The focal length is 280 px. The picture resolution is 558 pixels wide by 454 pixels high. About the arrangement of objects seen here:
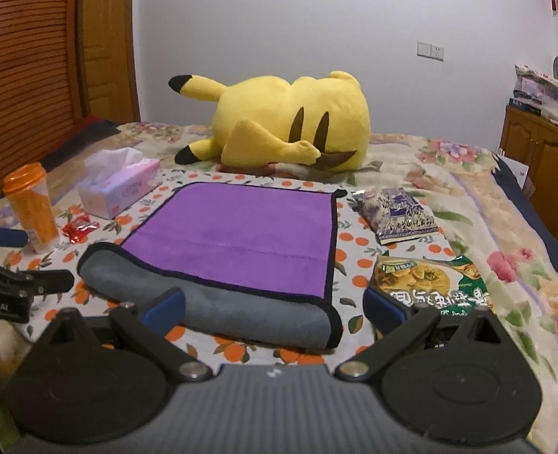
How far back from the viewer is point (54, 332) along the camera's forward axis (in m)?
0.059

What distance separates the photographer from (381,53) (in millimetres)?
1282

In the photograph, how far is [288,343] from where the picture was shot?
231 millimetres

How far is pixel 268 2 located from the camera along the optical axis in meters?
1.236

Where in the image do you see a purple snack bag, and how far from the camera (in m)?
(394, 215), 0.394 m

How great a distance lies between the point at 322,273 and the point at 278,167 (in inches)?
14.73

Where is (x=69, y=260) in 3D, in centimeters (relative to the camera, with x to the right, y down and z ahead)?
(-31.5, 5.1, 32.1)

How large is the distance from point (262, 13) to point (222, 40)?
31.5 centimetres

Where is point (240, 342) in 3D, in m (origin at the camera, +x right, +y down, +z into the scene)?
(-0.037, 0.110, 0.243)

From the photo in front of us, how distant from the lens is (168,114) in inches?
70.44

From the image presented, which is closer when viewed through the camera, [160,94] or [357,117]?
[357,117]

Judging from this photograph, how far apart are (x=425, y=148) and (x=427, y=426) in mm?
945

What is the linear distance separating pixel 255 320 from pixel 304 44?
1.623 m

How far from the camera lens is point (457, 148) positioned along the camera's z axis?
0.791 m

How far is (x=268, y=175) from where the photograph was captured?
61.9 centimetres

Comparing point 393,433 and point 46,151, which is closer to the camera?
point 393,433

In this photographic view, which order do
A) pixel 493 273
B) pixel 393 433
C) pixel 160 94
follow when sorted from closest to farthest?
1. pixel 393 433
2. pixel 493 273
3. pixel 160 94

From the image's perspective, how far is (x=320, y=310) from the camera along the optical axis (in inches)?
9.76
